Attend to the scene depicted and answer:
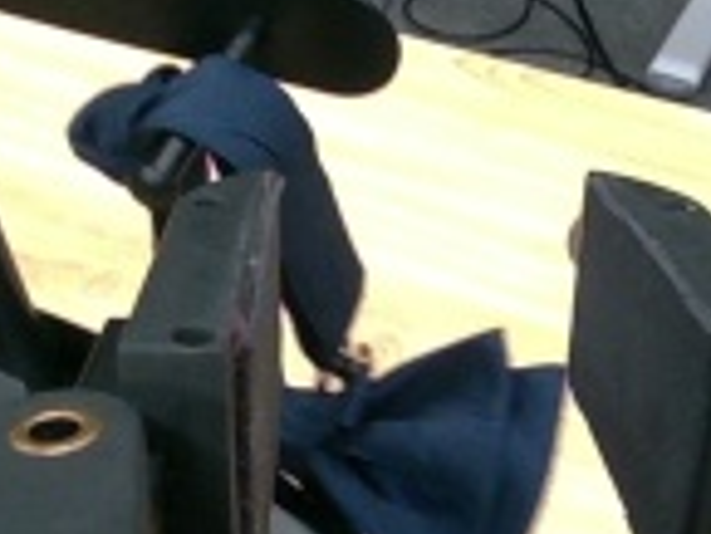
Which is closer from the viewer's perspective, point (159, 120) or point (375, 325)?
point (159, 120)

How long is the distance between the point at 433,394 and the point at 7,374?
7.34 inches

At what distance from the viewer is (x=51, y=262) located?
0.391 meters

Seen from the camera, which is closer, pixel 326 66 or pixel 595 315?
pixel 595 315

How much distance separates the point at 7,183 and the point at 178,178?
0.912ft

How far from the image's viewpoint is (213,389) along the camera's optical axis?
0.245 feet

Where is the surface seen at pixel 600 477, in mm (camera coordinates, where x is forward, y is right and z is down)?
(325, 74, 63)

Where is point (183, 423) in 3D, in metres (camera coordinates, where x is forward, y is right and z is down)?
(0.075, -0.012, 0.011)

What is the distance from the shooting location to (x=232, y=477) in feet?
0.251

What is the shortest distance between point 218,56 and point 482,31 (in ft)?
4.490

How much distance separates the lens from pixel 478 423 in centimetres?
21.4

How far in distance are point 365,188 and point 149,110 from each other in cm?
24.2

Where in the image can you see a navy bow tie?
(419, 453)

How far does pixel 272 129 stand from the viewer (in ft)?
0.563

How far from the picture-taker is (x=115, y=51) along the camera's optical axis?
18.64 inches

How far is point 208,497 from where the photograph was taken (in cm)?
7.6

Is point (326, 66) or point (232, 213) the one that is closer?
point (232, 213)

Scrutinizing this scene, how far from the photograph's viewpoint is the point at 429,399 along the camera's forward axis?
221mm
